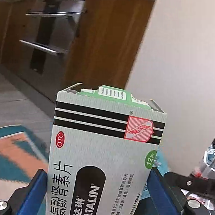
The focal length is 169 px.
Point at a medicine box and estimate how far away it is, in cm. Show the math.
Location: (103, 168)
Edges: (49, 155), (148, 174)
Size in pixels = sqrt((148 - 49)^2 + (174 - 155)^2) = 101 px
Real size ≈ 6.7 cm
Depth = focal length * real size / size in pixels = 169 * 6.7 / 101 = 11.2 cm
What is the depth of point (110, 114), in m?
0.097
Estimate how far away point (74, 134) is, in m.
0.100
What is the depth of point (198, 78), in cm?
36.9
